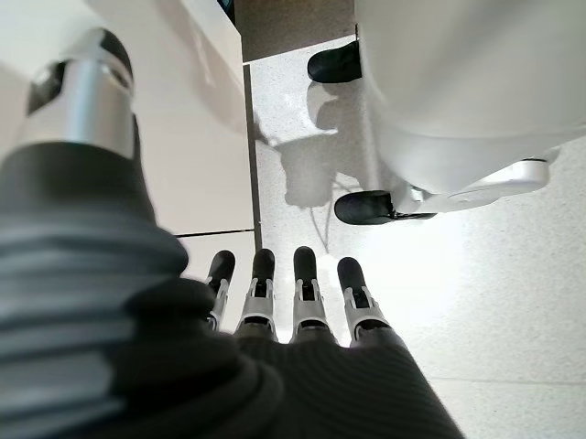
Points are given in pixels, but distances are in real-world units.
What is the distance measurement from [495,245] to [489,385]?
0.230 m

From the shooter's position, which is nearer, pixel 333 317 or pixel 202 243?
pixel 202 243

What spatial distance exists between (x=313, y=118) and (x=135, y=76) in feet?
1.273

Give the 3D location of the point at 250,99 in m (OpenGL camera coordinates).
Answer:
(-0.051, 0.237, -0.652)

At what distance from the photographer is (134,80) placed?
11.77 inches

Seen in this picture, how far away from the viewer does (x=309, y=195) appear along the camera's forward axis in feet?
1.955

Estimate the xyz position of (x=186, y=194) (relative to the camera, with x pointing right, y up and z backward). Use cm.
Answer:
(-11.1, 1.1, -36.6)

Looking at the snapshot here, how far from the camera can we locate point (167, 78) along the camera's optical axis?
0.350 meters

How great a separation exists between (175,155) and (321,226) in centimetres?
33.5

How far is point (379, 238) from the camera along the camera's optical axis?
0.549 m

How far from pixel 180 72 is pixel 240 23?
39.2 cm

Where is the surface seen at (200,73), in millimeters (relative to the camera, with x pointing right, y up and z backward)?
(-107, 191, -425)

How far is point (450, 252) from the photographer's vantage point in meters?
0.516

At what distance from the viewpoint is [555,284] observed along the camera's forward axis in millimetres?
474

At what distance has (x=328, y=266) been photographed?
57.0 cm

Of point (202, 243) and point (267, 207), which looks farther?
point (267, 207)

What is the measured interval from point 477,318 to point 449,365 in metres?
0.093

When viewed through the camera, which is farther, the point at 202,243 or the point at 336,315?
the point at 336,315

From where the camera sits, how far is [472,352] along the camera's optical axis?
491mm

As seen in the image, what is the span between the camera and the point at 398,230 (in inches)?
21.34

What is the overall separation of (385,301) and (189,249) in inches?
15.05
